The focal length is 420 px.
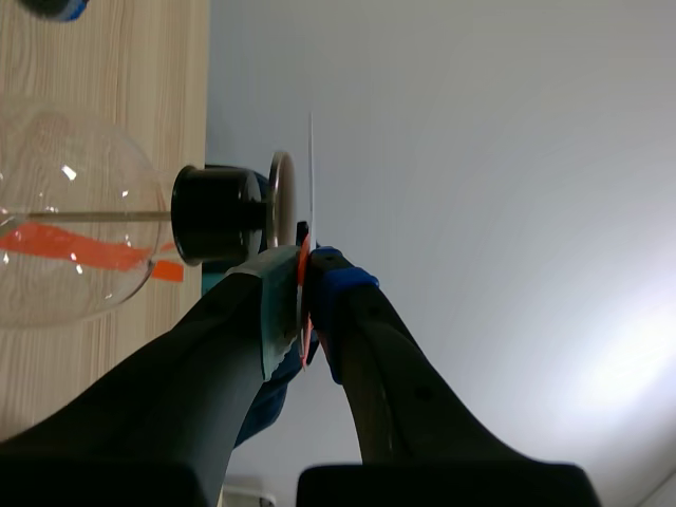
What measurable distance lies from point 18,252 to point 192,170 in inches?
5.60

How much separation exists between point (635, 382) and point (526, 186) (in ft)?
3.29

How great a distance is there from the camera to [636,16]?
0.82 metres

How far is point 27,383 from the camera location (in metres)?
0.23

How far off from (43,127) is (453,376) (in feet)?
4.82

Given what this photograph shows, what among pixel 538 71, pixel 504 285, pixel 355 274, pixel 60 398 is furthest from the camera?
pixel 504 285

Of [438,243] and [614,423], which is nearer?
[438,243]

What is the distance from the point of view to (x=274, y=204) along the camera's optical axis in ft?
0.46

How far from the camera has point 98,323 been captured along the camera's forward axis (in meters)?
0.29

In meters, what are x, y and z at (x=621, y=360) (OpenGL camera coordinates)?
(0.967, -0.383, -1.424)

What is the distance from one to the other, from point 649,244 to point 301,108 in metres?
1.01

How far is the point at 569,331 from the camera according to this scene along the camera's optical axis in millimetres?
1337

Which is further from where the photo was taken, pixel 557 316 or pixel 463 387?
pixel 463 387

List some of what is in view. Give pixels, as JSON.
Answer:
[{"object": "small metal plate", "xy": [282, 202]}]

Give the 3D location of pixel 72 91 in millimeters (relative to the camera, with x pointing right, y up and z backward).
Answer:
(-178, 105, -267)

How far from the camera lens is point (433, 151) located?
0.99 meters

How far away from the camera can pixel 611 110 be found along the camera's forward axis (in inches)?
36.41

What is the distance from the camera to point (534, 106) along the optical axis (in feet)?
3.02
